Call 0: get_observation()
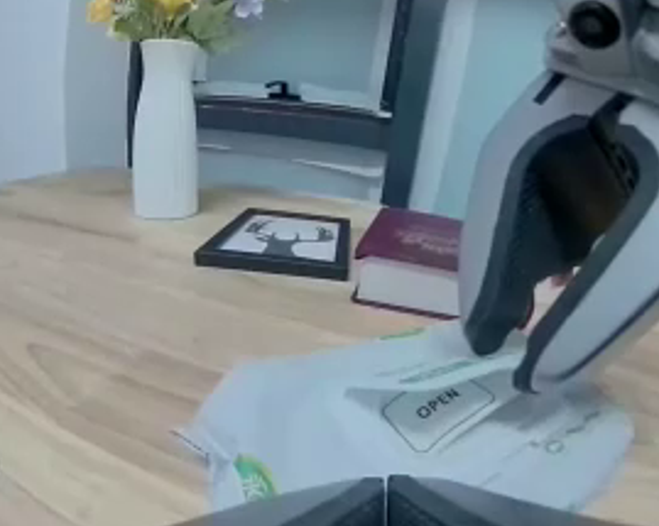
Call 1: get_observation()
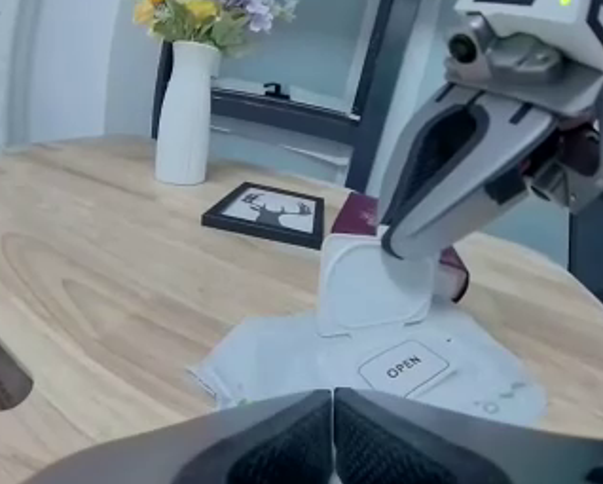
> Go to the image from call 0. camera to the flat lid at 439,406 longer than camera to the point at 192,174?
Nope
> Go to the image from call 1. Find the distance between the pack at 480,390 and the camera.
120 mm, roughly.
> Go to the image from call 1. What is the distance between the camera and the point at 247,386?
I'd estimate 125 mm.
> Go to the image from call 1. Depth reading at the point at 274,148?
About 1093 mm from the camera.
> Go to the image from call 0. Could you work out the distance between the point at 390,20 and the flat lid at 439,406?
It comes to 1184 mm.
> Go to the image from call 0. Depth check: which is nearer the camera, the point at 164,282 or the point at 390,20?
It looks like the point at 164,282 is nearer.
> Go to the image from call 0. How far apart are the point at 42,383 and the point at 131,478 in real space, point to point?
Around 96 mm.
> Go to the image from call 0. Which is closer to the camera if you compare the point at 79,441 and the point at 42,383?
The point at 79,441 is nearer the lens.
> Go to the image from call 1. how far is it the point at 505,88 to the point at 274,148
Estimated: 1039 mm.
